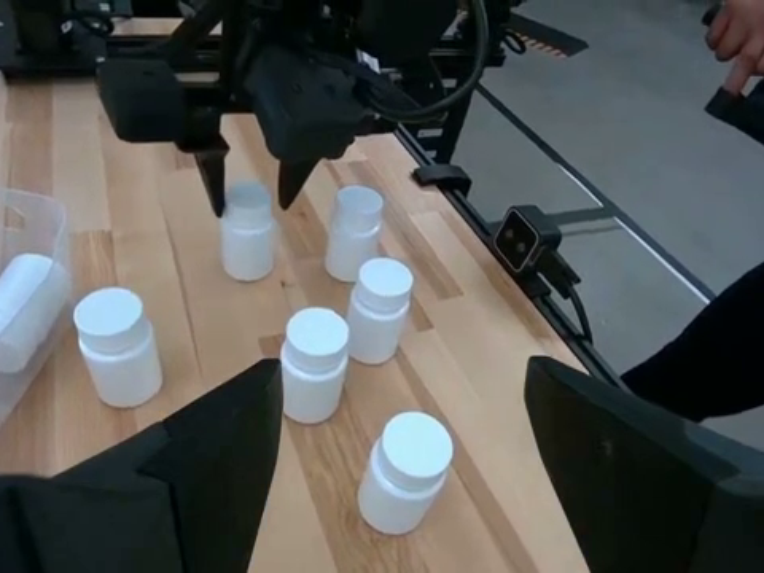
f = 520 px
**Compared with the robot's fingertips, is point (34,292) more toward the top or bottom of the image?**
Top

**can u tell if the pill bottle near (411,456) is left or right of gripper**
Right

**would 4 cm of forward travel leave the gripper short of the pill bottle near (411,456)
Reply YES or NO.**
YES

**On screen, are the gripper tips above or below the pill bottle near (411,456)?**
Above

